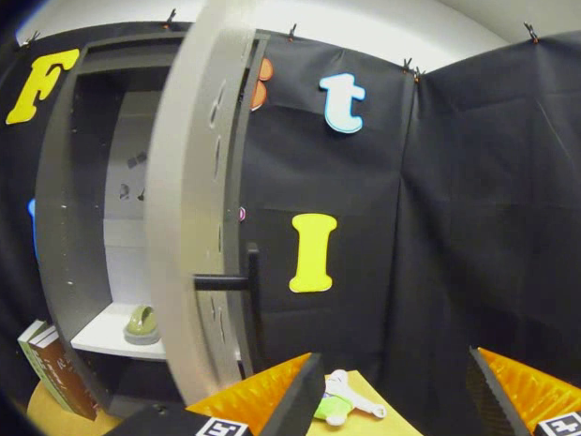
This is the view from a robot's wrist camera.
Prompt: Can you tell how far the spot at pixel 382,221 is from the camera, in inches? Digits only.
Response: 45.1

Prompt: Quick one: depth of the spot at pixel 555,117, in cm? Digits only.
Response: 52.3

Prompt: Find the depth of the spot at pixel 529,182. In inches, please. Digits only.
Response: 24.0

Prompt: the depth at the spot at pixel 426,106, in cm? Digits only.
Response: 106.1

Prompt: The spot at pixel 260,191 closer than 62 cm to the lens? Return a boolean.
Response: false

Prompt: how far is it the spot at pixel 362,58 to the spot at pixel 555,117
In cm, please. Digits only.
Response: 78.6

